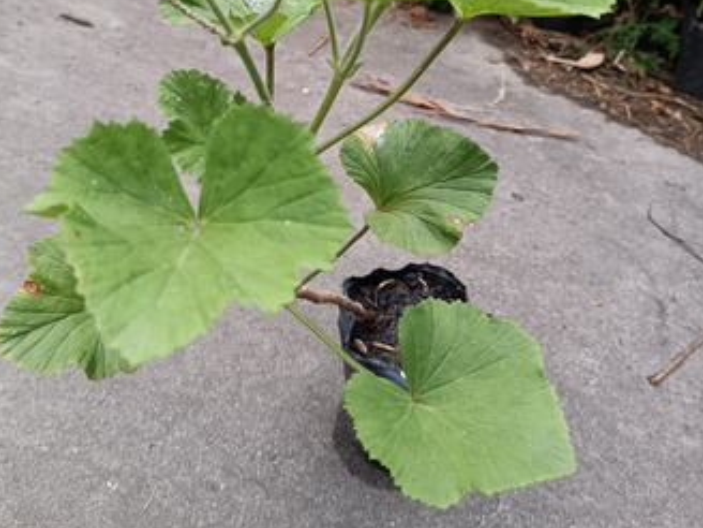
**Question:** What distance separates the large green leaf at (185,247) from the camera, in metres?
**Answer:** around 0.266 metres

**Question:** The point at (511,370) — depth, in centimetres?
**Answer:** around 34.2 centimetres

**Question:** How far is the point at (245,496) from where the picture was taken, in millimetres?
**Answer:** around 396 millimetres

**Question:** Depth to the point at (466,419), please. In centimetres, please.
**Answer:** around 32.8 centimetres

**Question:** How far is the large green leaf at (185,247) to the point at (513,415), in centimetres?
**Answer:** around 13.4 centimetres

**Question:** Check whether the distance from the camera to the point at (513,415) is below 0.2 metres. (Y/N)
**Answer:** N

